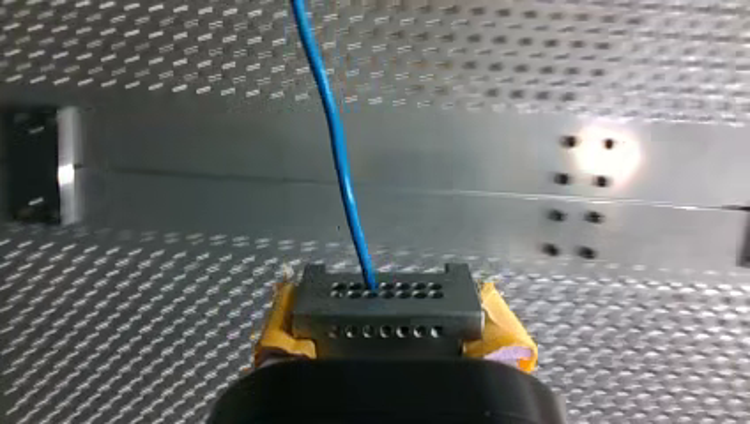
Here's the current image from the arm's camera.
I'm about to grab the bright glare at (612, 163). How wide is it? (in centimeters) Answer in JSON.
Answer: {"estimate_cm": 4.9}
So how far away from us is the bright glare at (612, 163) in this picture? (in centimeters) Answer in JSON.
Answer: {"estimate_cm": 43.2}
